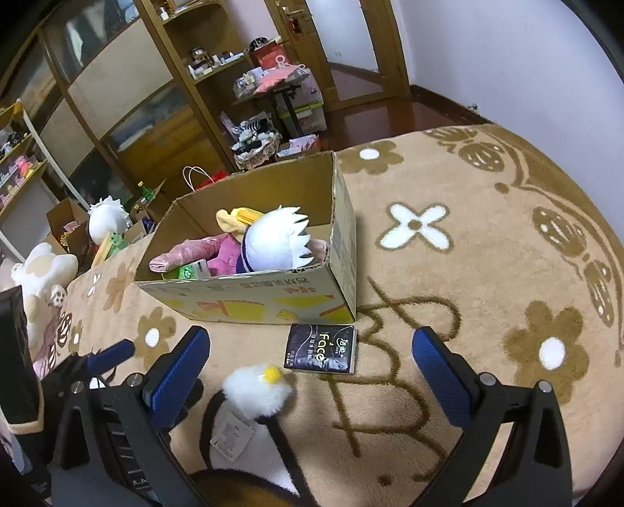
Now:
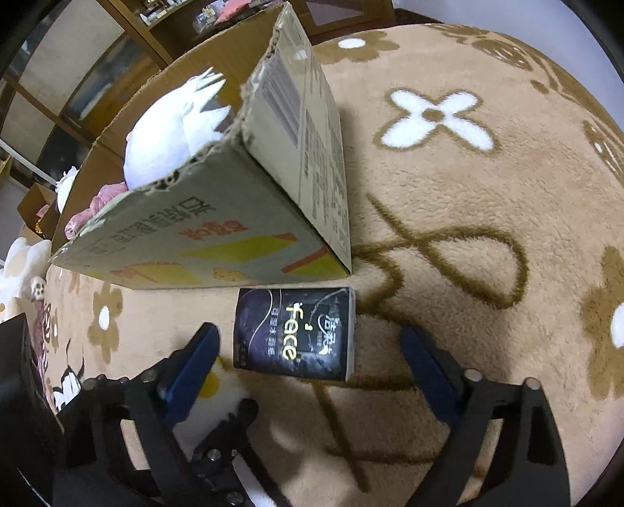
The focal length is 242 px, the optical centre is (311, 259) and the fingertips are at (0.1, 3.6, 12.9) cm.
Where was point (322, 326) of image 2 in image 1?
[338, 343]
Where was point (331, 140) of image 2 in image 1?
[351, 246]
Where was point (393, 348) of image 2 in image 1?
[376, 360]
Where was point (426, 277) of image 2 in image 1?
[396, 323]
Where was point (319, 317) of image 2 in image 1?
[337, 339]
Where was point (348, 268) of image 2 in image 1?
[354, 316]
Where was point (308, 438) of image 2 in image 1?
[322, 416]
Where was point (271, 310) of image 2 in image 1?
[311, 335]
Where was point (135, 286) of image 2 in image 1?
[199, 317]
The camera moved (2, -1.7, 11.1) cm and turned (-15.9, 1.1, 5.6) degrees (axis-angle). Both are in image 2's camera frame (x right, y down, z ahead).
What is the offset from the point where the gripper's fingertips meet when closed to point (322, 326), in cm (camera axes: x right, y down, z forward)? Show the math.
In image 1: (338, 343)
Lens distortion: too large to triangulate
Depth by eye: about 11.1 cm
Right of the camera = (x - centre x) * depth / focal length = (322 - 311) * 11.1 / 242 = 0.5 cm
Down from the camera = (y - centre y) * depth / focal length = (326 - 259) * 11.1 / 242 = 3.1 cm
From the fingertips = (right, down, depth) - fingertips = (0.5, 3.1, 11.1) - (0.1, 3.6, 12.9) = (0.4, -0.5, -1.8) cm
Is that point where the fingertips would close? yes
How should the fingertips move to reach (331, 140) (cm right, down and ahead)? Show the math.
In image 1: (351, 246)
Lens distortion: too large to triangulate
Depth by eye: about 11.8 cm
Right of the camera: about 1.1 cm
Down from the camera: about -6.4 cm
From the fingertips = (right, down, depth) - fingertips = (1.1, -6.4, 11.8) - (0.1, 3.6, 12.9) = (1.0, -10.0, -1.1) cm
Is that point where the fingertips would close? no
